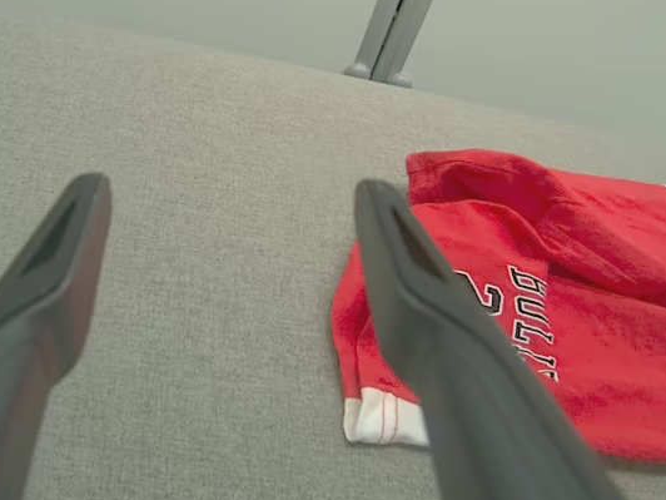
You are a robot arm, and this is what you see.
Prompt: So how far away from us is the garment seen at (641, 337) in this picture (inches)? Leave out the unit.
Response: 13.8

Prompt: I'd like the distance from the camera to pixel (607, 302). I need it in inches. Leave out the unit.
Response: 13.8

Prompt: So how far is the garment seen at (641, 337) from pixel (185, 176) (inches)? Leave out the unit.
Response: 10.0

